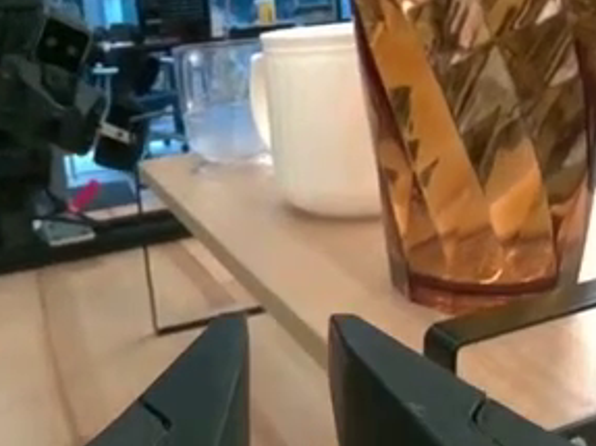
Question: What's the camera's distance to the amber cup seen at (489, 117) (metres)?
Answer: 0.207 m.

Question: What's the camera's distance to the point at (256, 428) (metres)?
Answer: 0.423 m.

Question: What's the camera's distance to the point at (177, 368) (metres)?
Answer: 0.081 m.

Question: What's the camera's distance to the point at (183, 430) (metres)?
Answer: 0.066 m.

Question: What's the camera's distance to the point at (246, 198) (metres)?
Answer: 0.384 m.

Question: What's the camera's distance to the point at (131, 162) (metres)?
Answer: 0.621 m.

